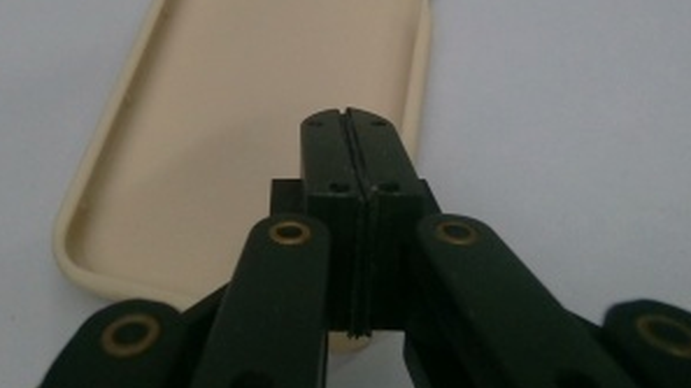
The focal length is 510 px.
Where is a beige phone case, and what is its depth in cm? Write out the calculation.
Position in the image: (285, 36)
Edge pixels: (146, 14), (414, 133)
Size in the image = sqrt((414 - 146)^2 + (133 - 14)^2) = 293 px
Real size ≈ 8.8 cm
Depth = focal length * real size / size in the image = 510 * 8.8 / 293 = 15.3 cm
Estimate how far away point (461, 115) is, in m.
0.138
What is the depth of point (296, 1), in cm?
15.9
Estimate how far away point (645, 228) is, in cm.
12.2
